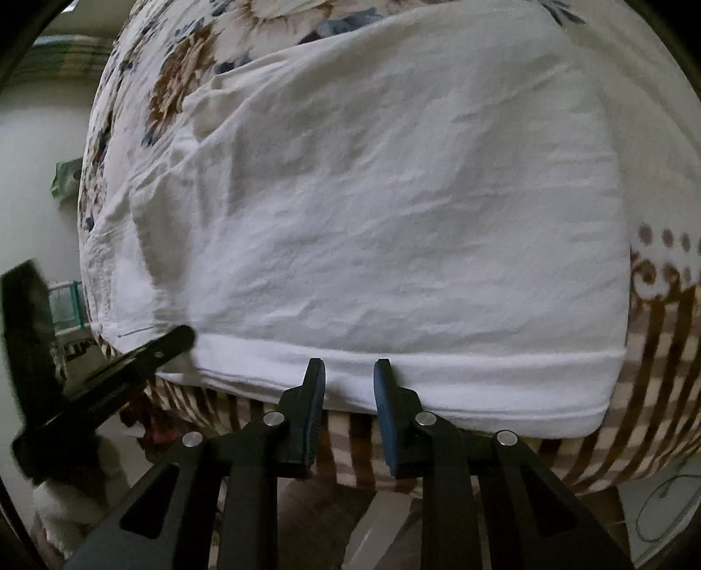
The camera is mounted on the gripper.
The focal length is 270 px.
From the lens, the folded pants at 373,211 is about 11.3 centimetres away.
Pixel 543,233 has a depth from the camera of 8.5 centimetres.
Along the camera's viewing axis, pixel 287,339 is 14.5 centimetres out.
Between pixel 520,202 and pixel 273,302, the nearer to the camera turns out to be pixel 520,202.
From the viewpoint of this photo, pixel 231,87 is 12.6 centimetres away.
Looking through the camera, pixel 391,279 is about 11.7 centimetres away.
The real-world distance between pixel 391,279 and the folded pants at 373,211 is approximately 3.1 centimetres.
